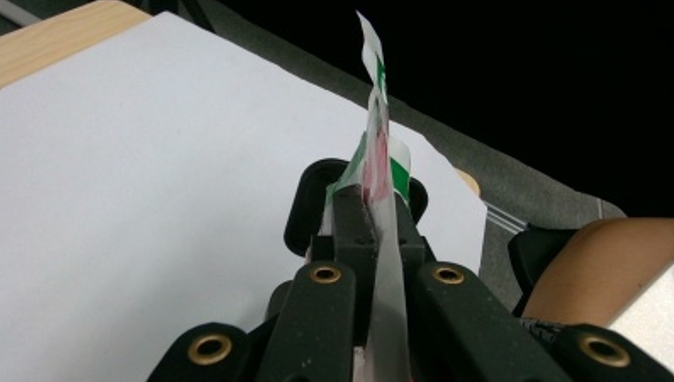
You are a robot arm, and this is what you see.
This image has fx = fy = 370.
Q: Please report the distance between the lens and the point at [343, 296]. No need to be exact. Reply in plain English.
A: Depth: 0.07 m.
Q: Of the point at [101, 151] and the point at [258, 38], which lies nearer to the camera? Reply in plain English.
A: Closer: the point at [101, 151]
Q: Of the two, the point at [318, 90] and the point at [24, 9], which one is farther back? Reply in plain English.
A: The point at [24, 9] is deeper.
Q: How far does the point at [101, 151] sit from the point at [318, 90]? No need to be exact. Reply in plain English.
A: My estimate is 0.27 m.
